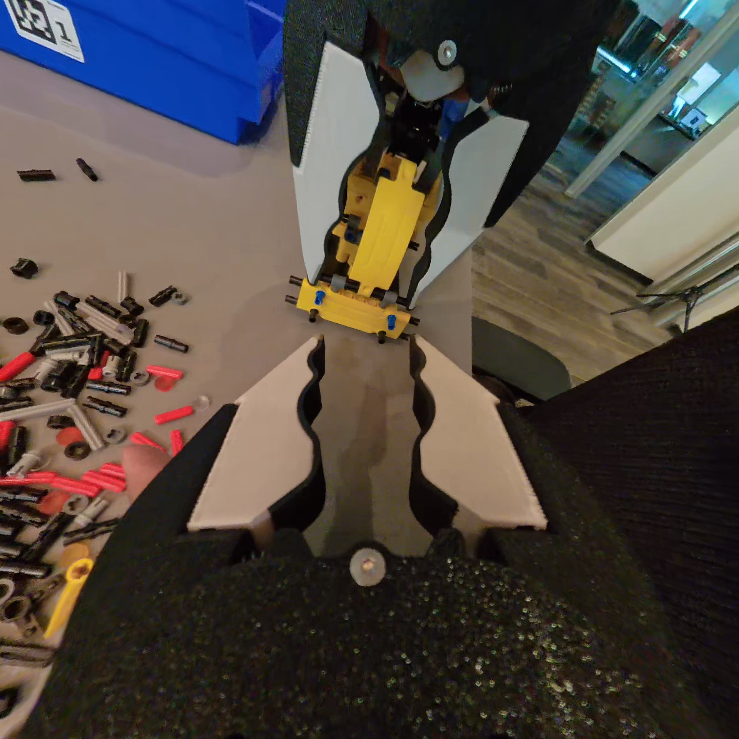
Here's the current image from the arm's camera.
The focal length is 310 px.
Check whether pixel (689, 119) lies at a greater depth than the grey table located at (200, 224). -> yes
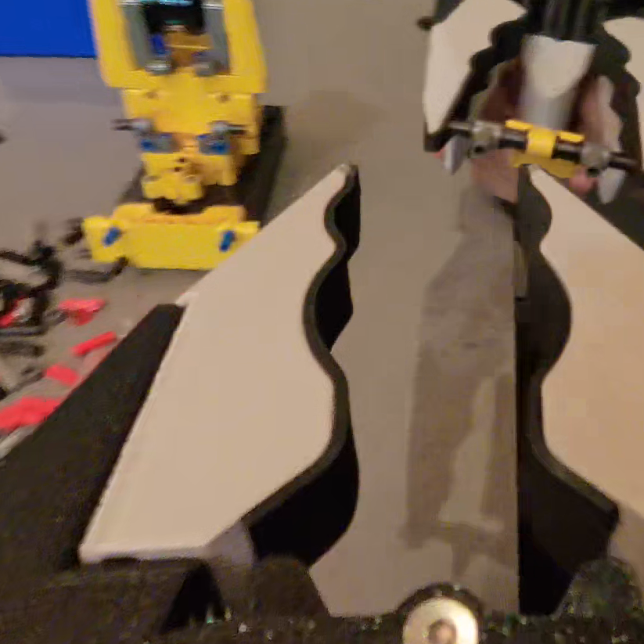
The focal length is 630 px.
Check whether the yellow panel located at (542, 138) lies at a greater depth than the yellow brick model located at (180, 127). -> no
